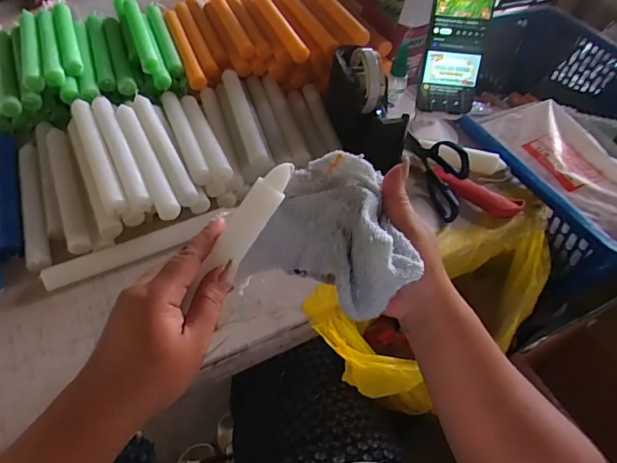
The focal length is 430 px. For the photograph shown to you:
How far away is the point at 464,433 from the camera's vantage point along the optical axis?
0.349m

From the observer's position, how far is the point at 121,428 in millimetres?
258

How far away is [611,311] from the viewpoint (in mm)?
834

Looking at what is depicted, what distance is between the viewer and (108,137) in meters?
0.505

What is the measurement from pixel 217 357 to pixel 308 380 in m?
0.183

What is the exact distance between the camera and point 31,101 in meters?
0.543

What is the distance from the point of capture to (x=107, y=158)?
484 millimetres

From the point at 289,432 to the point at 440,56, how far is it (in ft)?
1.636

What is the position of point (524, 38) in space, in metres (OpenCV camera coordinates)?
(0.460, -0.412, 0.902)

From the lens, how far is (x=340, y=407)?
20.84 inches

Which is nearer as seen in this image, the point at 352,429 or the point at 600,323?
the point at 352,429

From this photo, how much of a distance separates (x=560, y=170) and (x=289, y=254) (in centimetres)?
49.5

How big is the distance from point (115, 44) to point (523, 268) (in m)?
0.657

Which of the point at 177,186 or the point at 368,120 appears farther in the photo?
the point at 368,120

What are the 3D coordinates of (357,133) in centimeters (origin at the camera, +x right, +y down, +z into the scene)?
(6.5, -12.9, 56.5)

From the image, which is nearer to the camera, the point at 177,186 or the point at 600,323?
the point at 177,186

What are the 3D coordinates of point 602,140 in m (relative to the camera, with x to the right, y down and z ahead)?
(0.491, -0.152, 0.709)

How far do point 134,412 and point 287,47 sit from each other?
0.503m

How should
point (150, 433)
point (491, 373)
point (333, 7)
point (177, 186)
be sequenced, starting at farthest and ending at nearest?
point (150, 433)
point (333, 7)
point (177, 186)
point (491, 373)

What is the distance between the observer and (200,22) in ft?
2.311

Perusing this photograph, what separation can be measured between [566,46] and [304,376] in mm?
842

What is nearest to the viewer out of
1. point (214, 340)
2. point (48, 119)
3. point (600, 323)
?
point (214, 340)

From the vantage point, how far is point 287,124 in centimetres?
58.0
